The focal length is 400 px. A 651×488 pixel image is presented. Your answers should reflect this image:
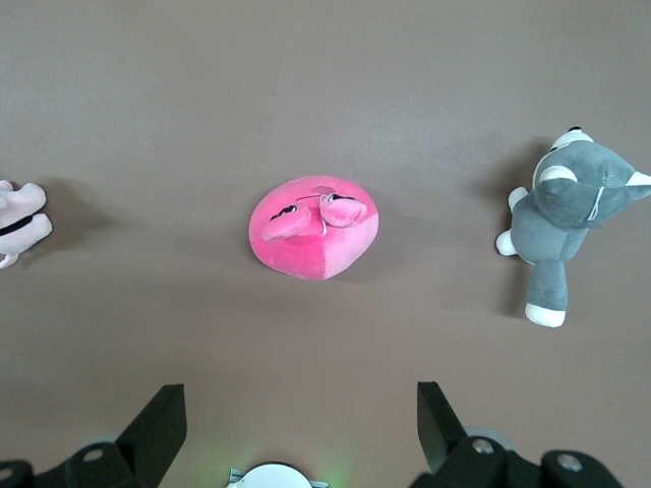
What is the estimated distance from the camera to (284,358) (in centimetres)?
69.0

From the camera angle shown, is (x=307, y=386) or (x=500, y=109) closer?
(x=500, y=109)

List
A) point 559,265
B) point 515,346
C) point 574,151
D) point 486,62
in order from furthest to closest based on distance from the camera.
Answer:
point 515,346 > point 486,62 > point 559,265 > point 574,151

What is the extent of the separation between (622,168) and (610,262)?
9.17 inches

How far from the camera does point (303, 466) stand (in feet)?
2.367

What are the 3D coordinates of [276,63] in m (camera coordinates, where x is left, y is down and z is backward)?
(0.082, -0.287, -0.618)

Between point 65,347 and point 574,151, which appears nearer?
point 574,151

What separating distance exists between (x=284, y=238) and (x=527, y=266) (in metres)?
0.427

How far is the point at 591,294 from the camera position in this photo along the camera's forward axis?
659mm

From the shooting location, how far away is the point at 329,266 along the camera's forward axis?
0.536 m

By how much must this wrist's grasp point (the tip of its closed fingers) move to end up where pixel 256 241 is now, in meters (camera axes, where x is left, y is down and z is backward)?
(0.088, -0.066, -0.384)

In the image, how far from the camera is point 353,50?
612 millimetres

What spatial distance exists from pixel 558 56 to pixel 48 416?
1.069 meters

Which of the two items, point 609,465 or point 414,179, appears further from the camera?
point 609,465

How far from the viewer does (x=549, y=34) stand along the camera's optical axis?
60.1 cm

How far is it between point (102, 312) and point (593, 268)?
2.767ft

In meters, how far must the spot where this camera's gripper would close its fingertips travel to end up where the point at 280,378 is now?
0.566

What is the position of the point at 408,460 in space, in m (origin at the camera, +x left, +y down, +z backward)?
(-0.147, 0.392, -0.713)

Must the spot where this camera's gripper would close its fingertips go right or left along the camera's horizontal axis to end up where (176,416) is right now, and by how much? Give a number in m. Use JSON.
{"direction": "left", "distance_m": 0.044}

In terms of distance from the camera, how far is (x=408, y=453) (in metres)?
0.712

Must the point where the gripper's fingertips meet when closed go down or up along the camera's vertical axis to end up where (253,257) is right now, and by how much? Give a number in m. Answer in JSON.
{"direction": "up", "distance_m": 0.039}

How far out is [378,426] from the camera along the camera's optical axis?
70.5cm

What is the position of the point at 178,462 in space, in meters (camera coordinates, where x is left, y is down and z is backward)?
(0.278, 0.403, -0.726)

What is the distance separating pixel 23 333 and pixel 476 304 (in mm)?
795

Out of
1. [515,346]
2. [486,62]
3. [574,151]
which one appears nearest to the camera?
[574,151]

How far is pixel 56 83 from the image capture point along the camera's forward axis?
0.626 m

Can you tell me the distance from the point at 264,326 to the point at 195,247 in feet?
0.589
